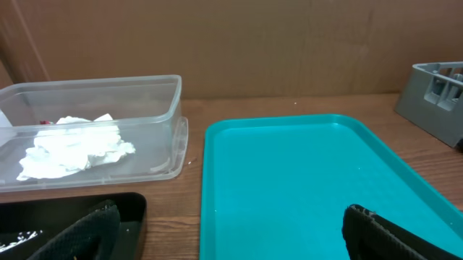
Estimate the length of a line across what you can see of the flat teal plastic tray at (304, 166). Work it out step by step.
Real size: about 30.4 cm
Edges: (202, 187), (431, 187)
Size in pixels = 431 - 202 = 229 px
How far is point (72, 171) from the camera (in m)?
0.343
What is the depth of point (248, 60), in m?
0.564
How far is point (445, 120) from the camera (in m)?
0.415
